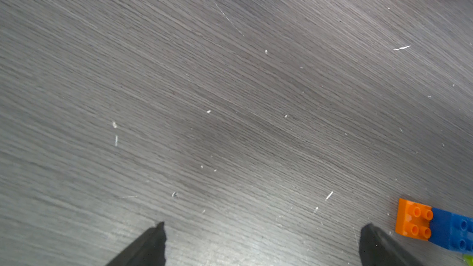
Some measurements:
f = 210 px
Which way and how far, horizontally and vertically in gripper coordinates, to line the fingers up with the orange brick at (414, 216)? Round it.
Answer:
15 cm right; 8 cm down
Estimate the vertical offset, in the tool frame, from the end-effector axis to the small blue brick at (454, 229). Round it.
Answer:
8 cm down
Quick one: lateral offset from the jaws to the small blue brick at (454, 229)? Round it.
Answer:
18 cm right
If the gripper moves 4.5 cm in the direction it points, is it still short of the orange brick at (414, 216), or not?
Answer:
Yes
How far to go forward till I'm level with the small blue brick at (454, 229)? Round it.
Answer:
7 cm
